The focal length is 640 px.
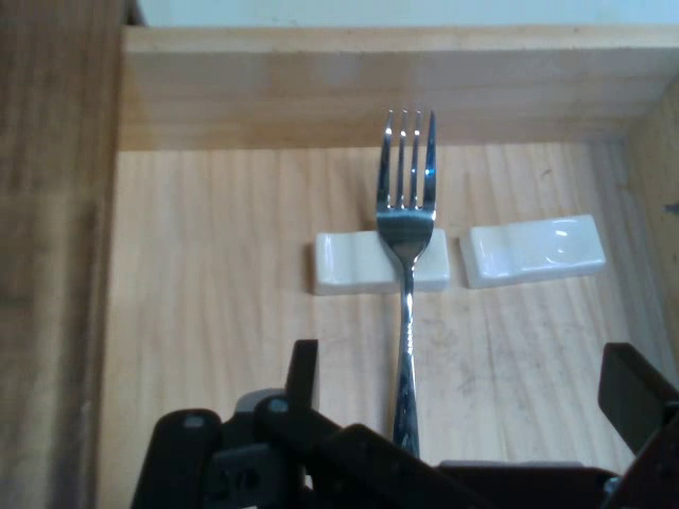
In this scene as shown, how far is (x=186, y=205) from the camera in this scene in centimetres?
37.1

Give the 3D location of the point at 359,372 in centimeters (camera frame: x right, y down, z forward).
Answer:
(1.0, 6.3, 34.1)

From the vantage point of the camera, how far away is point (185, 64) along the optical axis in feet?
1.019

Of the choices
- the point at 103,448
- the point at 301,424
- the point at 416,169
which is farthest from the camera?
the point at 416,169

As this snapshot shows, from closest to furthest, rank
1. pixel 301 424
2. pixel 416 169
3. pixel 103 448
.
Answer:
pixel 301 424 < pixel 103 448 < pixel 416 169

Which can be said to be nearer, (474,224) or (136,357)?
(136,357)

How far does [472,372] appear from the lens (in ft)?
1.135

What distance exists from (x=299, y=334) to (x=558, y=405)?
14.2cm

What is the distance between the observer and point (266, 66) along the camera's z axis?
316 mm

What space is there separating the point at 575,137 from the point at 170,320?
0.264 m

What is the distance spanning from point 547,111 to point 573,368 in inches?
5.71

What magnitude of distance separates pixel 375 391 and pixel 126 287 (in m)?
0.145

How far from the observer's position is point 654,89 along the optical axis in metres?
0.354

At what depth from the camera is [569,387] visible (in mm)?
347

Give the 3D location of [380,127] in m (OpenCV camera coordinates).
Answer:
(0.023, -0.073, 0.372)

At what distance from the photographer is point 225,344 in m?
0.342

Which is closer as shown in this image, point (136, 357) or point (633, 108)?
point (136, 357)

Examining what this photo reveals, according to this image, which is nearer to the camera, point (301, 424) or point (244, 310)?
point (301, 424)

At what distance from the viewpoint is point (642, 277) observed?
374mm

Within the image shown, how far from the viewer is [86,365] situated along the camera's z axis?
0.223 metres

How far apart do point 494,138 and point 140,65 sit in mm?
208

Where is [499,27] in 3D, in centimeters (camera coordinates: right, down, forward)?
(7.8, -11.2, 32.0)

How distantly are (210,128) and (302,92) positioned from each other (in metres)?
0.061
